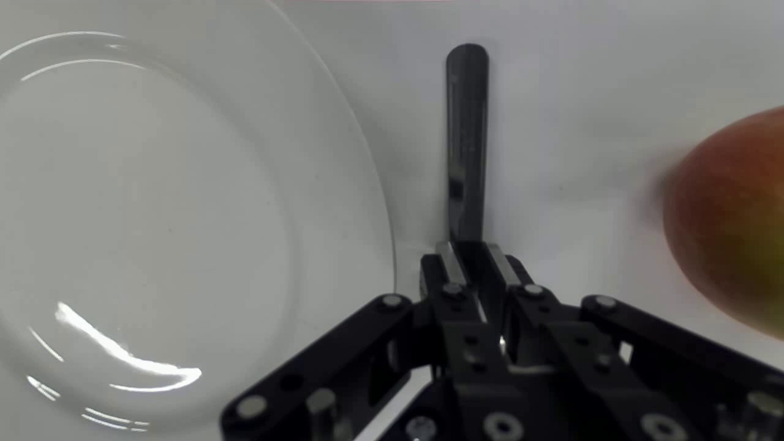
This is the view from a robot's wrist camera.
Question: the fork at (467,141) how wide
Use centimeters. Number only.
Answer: 1.6

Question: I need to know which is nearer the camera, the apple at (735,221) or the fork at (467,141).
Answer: apple

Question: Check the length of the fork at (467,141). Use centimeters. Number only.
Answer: 7.6

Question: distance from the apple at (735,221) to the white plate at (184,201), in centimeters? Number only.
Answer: 19.5

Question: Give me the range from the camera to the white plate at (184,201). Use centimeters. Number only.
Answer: 18.4

